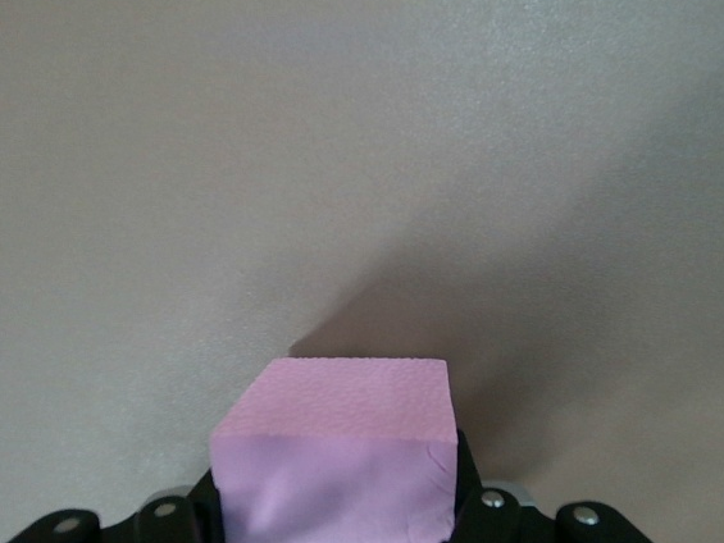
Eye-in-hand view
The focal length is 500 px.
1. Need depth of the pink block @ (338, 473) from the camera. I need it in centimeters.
Somewhere near 11.7 cm.
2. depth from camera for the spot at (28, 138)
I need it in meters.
Depth: 0.187 m.
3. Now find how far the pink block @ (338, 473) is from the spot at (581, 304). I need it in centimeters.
Close to 9.5 cm.
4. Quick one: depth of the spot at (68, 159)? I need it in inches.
Close to 7.3 in.
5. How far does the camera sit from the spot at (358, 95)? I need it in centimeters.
Close to 16.2 cm.
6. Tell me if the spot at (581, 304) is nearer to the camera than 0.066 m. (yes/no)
No.
